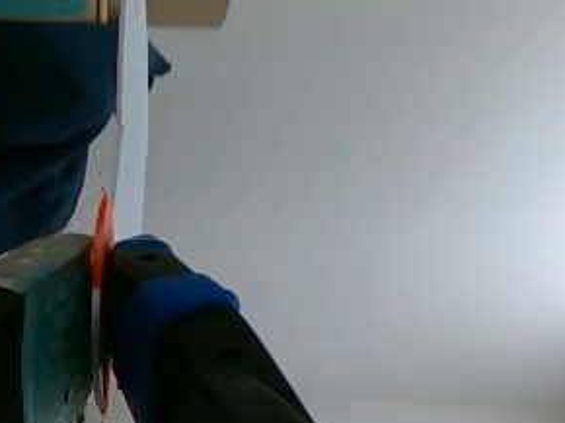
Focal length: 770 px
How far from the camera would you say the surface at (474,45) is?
About 123.3 centimetres from the camera.
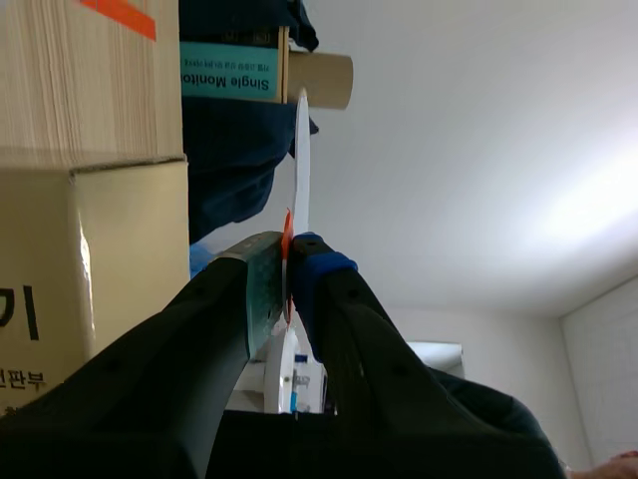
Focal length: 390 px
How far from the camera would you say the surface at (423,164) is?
About 132.0 centimetres from the camera.
